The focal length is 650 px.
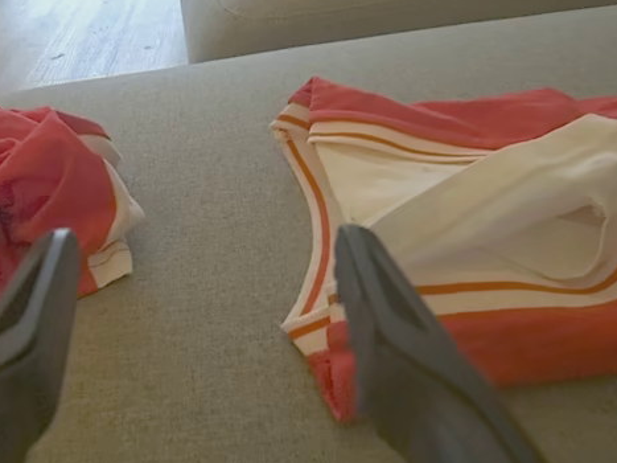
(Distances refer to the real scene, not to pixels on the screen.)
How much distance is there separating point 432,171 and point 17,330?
0.23 metres

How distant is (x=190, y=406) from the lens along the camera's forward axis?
0.758 feet

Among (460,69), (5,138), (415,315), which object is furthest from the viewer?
(460,69)

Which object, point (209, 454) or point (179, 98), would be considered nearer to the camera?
point (209, 454)

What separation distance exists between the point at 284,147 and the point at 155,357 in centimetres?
14.6

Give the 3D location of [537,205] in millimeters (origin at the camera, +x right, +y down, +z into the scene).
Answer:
(81, -10, 246)

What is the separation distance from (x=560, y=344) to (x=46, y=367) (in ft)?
0.61

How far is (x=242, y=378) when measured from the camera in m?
0.24

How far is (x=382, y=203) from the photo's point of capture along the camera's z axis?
0.27m

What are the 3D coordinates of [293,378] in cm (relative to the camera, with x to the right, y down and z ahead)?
(-0.6, 5.3, 23.9)

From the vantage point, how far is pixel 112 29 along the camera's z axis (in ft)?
5.31

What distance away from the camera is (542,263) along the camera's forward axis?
25.0 cm

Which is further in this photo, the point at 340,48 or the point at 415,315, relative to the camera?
the point at 340,48

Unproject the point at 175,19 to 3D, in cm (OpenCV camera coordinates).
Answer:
(-35.0, -56.3, 165.3)

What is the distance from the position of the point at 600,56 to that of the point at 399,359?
0.40 meters

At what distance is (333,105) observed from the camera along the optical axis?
323mm

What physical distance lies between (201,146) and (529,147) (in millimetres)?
178

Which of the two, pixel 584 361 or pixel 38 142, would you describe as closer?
pixel 584 361

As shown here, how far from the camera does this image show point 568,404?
0.23 meters

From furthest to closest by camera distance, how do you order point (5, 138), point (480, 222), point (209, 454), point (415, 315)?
point (5, 138)
point (480, 222)
point (209, 454)
point (415, 315)

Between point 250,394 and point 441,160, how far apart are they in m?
0.14

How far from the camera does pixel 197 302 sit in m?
0.27

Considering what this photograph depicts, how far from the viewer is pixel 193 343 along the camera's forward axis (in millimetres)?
251
